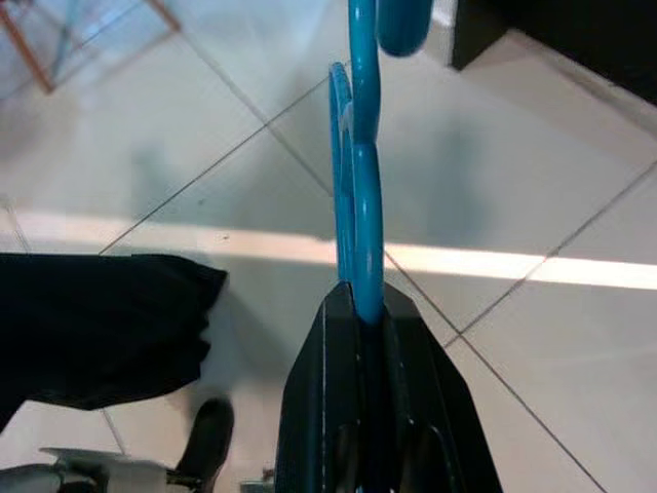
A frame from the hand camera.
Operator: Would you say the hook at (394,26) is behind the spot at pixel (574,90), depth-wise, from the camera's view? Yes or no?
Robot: no
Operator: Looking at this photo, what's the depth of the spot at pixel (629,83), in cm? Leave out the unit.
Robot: 81.6
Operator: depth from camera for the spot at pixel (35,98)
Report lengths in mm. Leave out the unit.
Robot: 1086
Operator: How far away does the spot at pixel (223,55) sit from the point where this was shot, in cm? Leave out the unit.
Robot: 102.5
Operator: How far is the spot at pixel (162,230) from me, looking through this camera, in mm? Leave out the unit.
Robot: 907
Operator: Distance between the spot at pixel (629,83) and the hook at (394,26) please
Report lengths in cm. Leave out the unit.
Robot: 98.8
